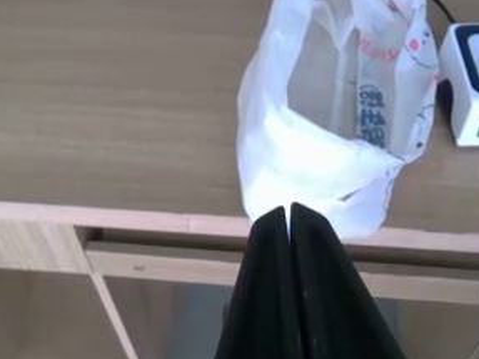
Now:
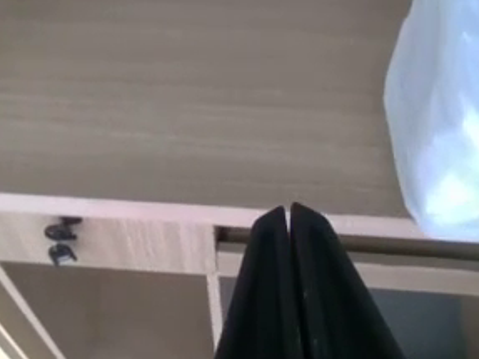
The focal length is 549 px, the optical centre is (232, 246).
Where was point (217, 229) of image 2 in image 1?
[83, 229]
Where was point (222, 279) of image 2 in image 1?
[107, 278]
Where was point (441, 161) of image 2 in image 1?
[252, 161]
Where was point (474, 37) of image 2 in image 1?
[287, 36]
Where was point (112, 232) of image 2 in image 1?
out of view
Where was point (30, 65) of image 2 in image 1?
out of view
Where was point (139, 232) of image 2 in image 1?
[4, 232]
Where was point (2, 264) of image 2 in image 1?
out of view
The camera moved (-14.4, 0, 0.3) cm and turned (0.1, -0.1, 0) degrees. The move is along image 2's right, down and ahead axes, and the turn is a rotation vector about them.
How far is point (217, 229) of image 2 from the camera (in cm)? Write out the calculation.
Same point in image 1: (83, 229)
Lens distortion: small
With the camera's turn undone = (83, 229) rotated by (-0.1, 0.1, 0) degrees = (84, 230)
Shift in x = 84 − 217 = -133 px
Pixels from centre = 84 − 232 = -148 px
Depth = (focal length × move right − pixels from centre × move ahead) ÷ shift = (549 × (-14.4) − (-148) × 0.3) ÷ (-133) = (-7905.6 − (-44.4)) ÷ (-133) = -7861.2 ÷ (-133) = 59.1 cm
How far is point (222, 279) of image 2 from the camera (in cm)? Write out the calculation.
Same point in image 1: (107, 278)
Lens distortion: small
With the camera's turn undone = (107, 278) rotated by (-0.1, 0.1, 0) degrees = (108, 279)
Shift in x = 108 − 222 = -114 px
Pixels from centre = 108 − 232 = -124 px
Depth = (focal length × move right − pixels from centre × move ahead) ÷ shift = (549 × (-14.4) − (-124) × 0.3) ÷ (-114) = (-7905.6 − (-37.2)) ÷ (-114) = -7868.4 ÷ (-114) = 69.0 cm
